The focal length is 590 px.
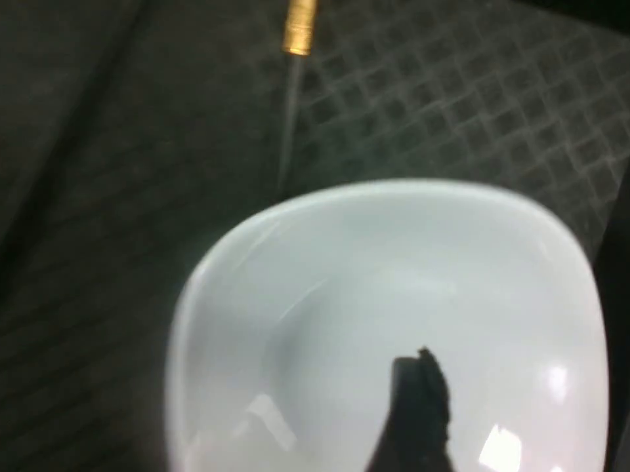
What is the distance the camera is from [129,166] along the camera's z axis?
19.7cm

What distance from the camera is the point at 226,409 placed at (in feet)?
0.598

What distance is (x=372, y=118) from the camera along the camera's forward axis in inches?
7.91

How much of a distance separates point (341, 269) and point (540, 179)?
0.079 meters

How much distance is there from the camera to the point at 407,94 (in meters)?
0.201

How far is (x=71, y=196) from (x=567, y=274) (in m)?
0.157

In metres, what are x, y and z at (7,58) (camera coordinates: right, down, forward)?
(-0.098, -0.057, 0.195)

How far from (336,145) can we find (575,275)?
0.281ft

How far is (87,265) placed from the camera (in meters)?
0.197

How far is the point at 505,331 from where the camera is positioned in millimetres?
187

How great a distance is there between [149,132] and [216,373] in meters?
0.081

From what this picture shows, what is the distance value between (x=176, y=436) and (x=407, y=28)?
149 mm

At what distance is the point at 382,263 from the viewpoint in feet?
0.606

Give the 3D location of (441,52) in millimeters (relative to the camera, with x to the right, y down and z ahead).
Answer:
(43, -62, 202)

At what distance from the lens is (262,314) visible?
0.181 m

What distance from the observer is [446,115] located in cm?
20.2

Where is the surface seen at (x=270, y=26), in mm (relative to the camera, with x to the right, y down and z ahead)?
(-15, -69, 199)

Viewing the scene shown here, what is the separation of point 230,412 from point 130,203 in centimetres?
7.4
